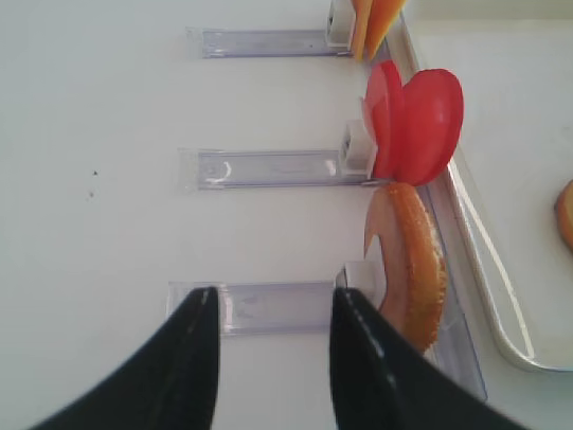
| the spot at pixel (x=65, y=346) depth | 32 cm |
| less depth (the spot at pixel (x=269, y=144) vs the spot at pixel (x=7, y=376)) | the spot at pixel (x=7, y=376) |
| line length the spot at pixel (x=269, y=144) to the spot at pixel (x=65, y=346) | 20 cm |
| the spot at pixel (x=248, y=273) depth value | 34 cm |
